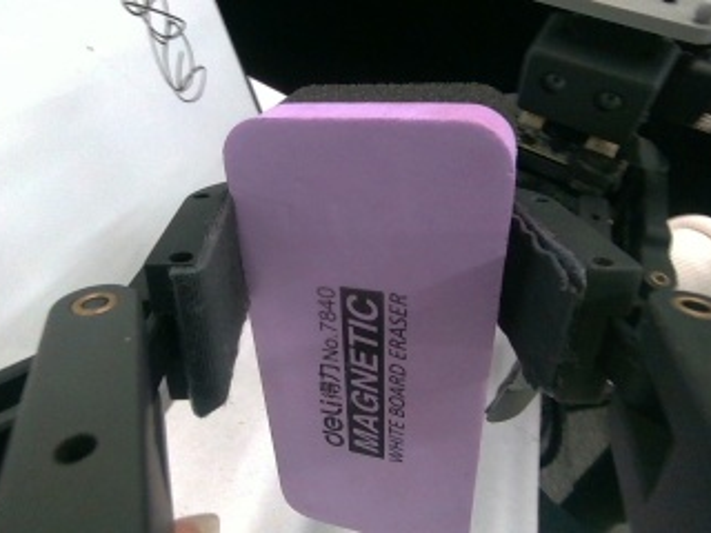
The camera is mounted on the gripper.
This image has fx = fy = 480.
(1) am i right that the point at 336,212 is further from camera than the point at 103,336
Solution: yes
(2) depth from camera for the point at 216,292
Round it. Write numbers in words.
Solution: eight centimetres
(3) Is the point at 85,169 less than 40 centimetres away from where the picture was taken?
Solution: yes
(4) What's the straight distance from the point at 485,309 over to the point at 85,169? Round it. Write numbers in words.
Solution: seventeen centimetres
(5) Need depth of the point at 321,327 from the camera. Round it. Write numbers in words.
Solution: eleven centimetres
